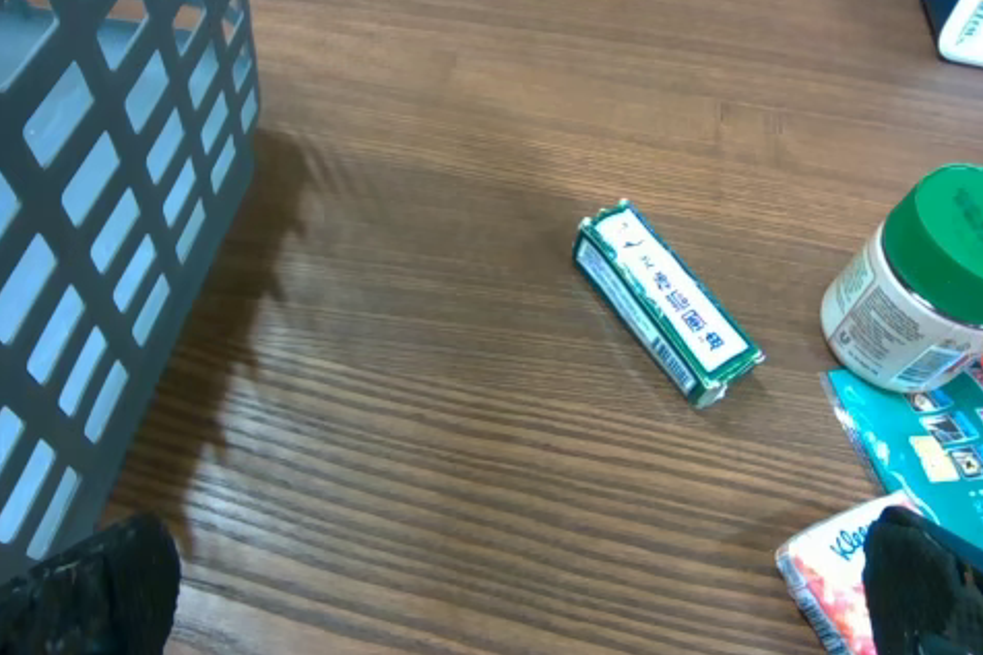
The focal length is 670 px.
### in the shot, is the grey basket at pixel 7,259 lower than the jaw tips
No.

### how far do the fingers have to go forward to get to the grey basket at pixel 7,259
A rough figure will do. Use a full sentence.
The forward distance from the fingertips along the tool axis to the grey basket at pixel 7,259 is 7 cm.

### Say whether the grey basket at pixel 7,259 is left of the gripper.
Yes.

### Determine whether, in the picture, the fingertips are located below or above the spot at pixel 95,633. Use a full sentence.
In the picture, the fingertips are above the spot at pixel 95,633.

